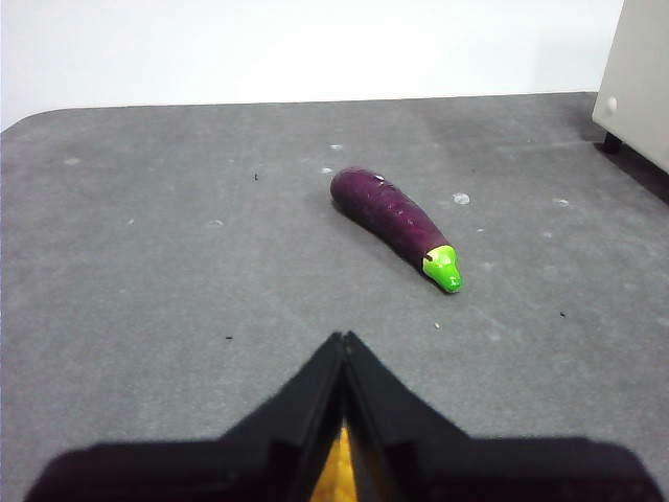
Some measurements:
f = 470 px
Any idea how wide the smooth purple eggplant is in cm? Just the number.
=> 3.9
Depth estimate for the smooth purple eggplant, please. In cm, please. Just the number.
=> 36.8
